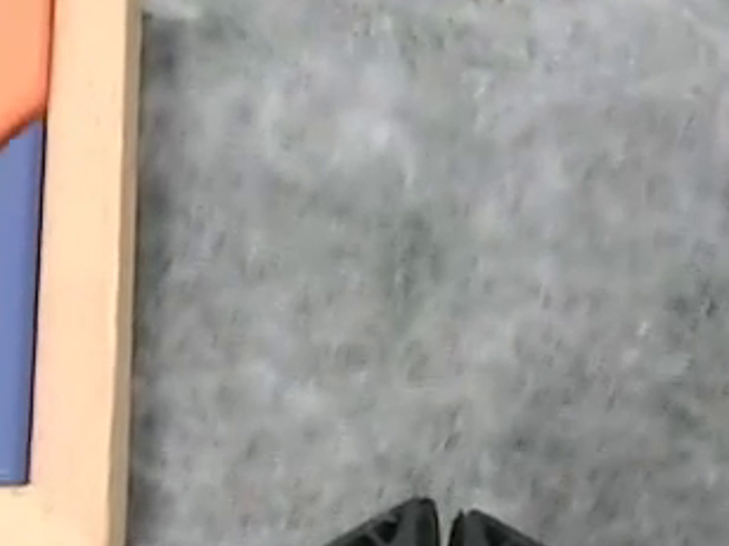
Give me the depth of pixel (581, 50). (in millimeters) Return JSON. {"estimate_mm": 169}
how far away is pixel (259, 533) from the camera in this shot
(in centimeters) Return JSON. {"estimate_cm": 14.7}
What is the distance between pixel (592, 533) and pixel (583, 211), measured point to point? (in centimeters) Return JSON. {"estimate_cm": 4.8}
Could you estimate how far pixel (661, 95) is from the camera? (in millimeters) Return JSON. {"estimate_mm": 167}
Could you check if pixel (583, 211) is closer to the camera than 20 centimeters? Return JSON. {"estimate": true}
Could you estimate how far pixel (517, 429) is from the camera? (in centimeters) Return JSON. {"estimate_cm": 15.2}
